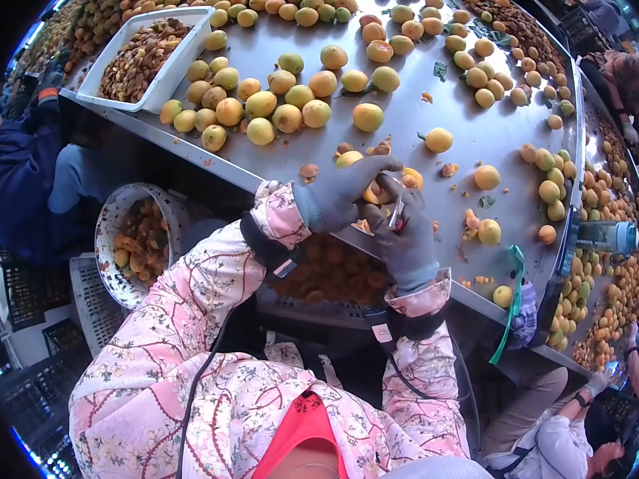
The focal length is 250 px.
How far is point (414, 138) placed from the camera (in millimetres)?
394

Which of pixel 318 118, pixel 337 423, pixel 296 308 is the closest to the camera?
pixel 337 423

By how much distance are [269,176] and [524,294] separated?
1.842ft

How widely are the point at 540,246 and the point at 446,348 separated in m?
0.403

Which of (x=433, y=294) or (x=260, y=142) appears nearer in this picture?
(x=433, y=294)

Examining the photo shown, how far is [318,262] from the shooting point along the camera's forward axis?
62.7 cm

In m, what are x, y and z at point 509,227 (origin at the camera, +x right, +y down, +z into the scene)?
(0.398, -0.028, 0.404)

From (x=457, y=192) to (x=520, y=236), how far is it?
7.78 inches

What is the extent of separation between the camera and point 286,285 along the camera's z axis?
61.5 cm

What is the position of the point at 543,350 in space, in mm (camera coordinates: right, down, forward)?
(553, 282, 371)

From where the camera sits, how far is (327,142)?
0.433 metres

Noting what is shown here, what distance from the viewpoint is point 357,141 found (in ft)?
1.321

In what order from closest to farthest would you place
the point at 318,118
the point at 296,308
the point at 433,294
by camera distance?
the point at 433,294, the point at 318,118, the point at 296,308

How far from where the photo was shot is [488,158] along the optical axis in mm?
402

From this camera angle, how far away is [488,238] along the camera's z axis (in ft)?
1.213

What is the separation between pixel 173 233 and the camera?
0.472m

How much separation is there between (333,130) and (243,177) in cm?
19.7

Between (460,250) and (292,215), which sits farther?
(460,250)

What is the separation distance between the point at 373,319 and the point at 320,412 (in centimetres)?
13.7

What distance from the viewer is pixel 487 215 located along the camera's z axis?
40.1 centimetres

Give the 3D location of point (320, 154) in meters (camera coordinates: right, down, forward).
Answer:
(0.000, -0.158, 0.437)

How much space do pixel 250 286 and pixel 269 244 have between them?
0.062m
